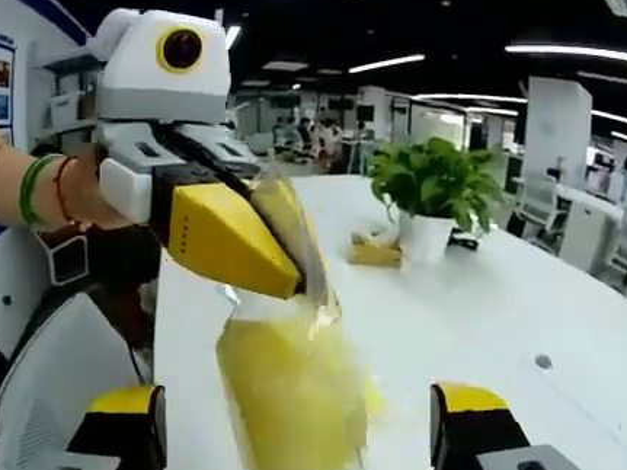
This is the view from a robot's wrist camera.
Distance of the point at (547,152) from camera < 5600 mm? Yes
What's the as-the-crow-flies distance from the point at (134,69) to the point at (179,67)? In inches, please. 1.0 in
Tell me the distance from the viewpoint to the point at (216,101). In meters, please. 0.164 m
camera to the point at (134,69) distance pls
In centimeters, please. 12.0 cm
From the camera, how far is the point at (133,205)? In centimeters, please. 10.3 cm
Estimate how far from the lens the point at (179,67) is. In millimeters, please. 135 mm
